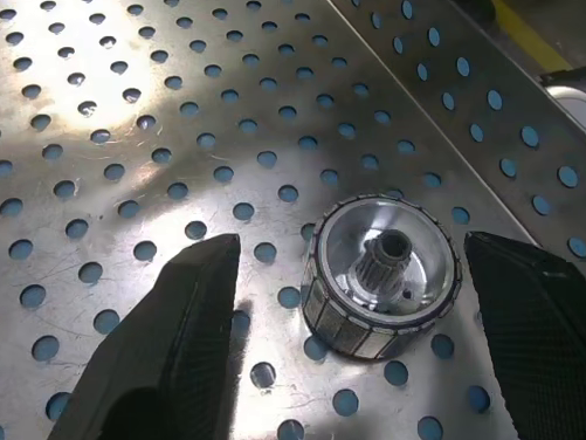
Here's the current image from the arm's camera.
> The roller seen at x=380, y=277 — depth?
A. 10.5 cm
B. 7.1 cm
A
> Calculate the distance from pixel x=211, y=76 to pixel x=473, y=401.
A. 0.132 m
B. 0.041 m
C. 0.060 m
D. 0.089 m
A
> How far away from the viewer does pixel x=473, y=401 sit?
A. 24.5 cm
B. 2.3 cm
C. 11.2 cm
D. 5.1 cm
C
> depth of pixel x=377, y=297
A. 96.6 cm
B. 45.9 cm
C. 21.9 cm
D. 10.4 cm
D
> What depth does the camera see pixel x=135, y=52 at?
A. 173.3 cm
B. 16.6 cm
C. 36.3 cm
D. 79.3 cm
B
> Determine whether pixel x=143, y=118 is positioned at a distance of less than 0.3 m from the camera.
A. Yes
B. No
A
